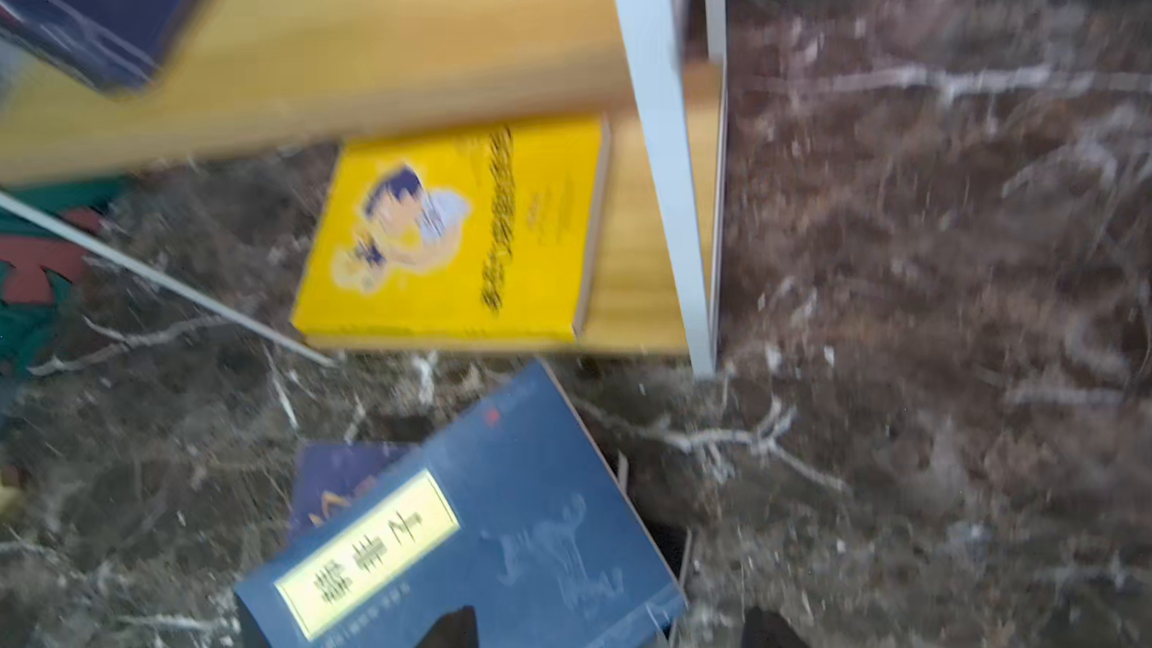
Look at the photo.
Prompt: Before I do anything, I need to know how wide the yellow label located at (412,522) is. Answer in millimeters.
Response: 34 mm

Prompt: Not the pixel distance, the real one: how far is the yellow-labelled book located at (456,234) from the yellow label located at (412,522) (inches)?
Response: 6.6 in

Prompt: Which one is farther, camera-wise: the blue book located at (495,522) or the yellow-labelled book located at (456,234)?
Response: the yellow-labelled book

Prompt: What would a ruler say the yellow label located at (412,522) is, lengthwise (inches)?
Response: 3.7 in

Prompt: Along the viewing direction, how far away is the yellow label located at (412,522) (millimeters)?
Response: 251 mm

